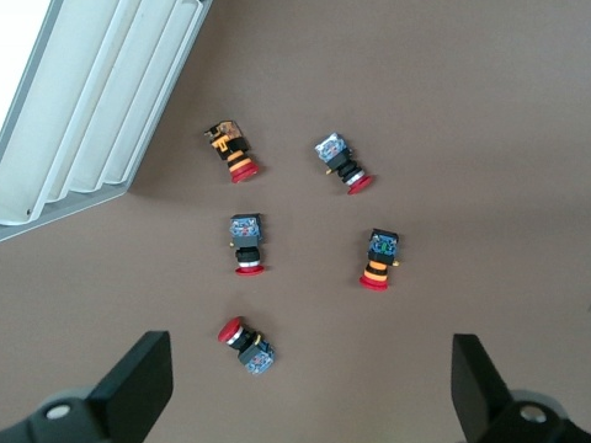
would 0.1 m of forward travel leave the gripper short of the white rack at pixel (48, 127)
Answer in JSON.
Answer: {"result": true}
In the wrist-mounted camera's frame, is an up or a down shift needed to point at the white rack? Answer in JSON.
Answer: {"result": "up"}
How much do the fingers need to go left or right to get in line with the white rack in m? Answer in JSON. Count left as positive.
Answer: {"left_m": 0.231}
